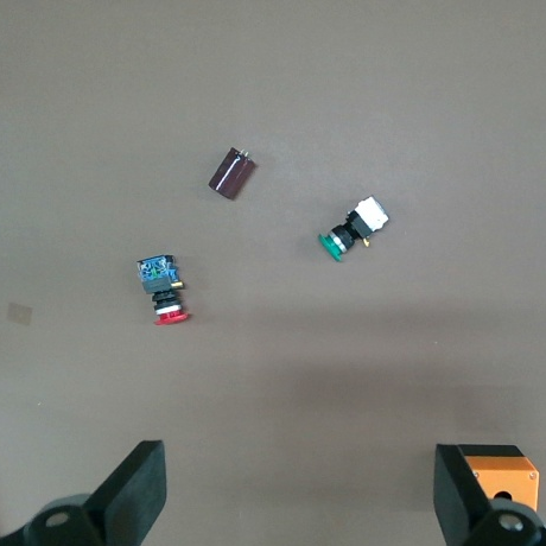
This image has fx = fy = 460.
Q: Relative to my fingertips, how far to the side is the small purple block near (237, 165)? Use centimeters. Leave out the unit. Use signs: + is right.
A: -9.3
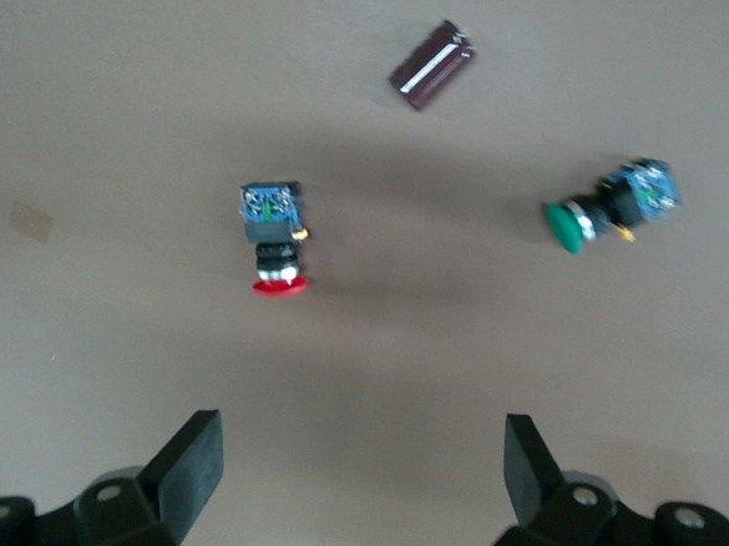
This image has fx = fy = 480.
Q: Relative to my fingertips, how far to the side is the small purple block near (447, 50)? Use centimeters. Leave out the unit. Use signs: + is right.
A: 4.2
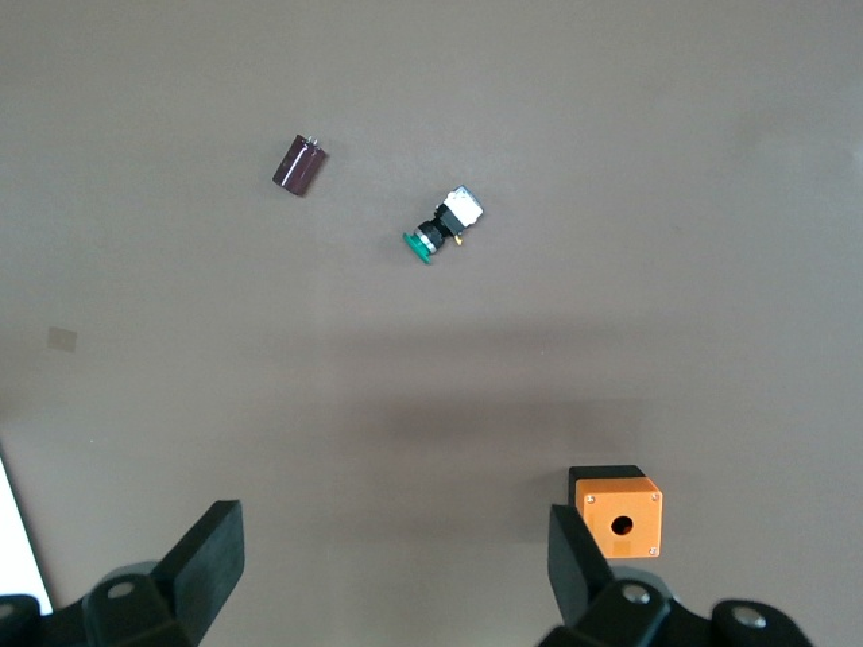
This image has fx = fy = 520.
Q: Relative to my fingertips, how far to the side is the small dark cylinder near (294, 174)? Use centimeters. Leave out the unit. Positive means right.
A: -12.1
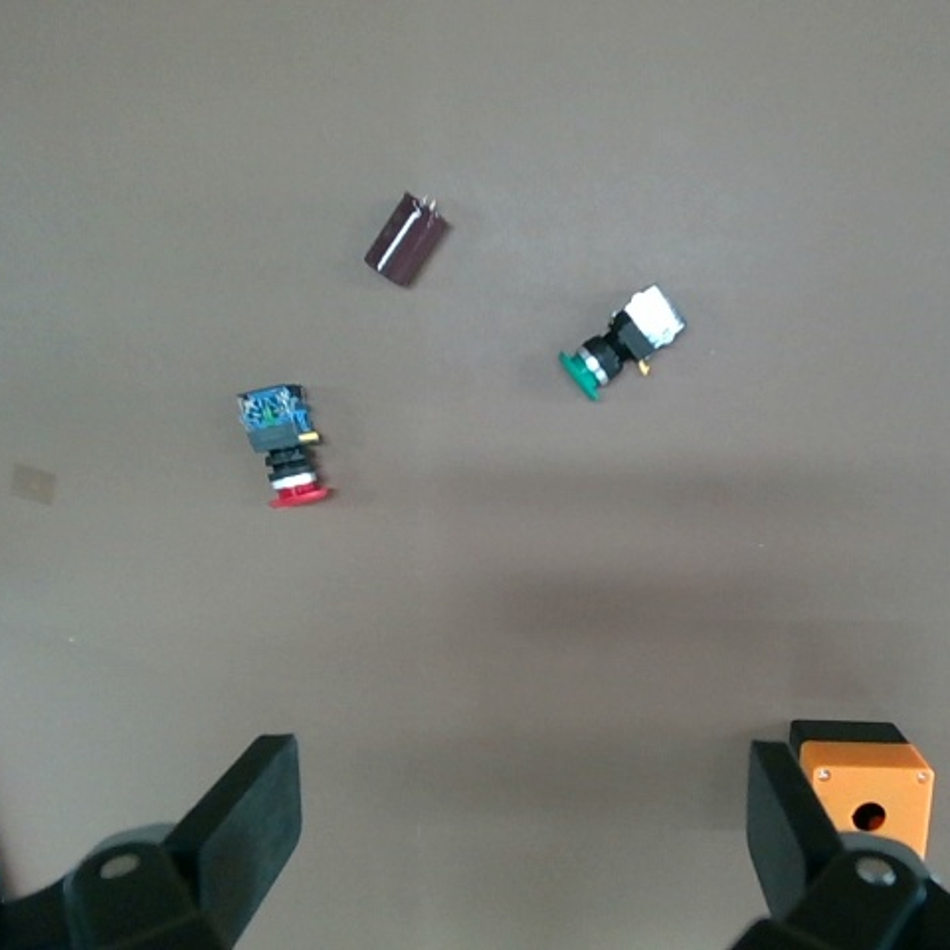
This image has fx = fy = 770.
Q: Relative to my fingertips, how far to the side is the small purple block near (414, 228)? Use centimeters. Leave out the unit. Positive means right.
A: -9.0
